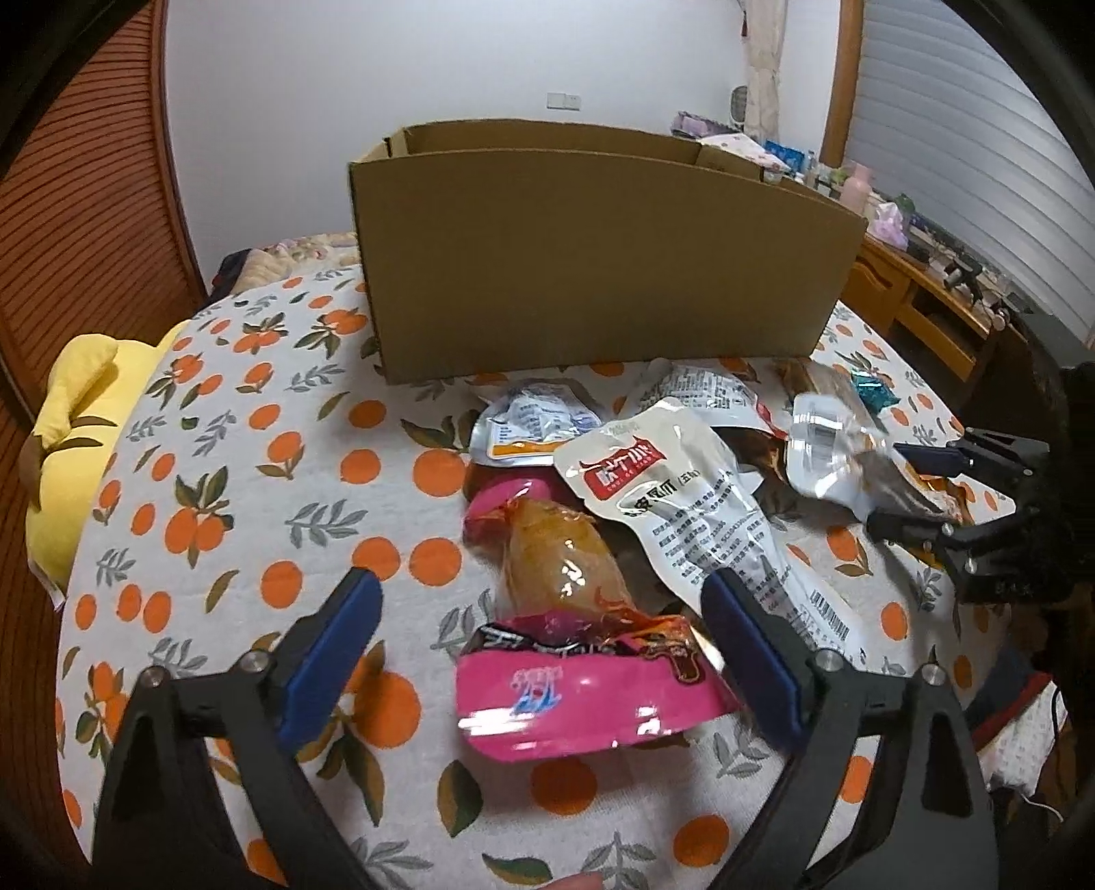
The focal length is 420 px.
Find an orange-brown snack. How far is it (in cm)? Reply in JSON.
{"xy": [557, 555], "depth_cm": 11.9}
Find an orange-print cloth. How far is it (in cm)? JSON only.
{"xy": [226, 480], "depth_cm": 16.5}
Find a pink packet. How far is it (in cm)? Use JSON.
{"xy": [581, 692], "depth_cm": 8.6}
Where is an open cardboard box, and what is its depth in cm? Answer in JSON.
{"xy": [601, 254], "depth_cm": 18.1}
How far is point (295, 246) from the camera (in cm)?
95.7
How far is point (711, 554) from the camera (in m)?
0.137
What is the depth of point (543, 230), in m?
0.166
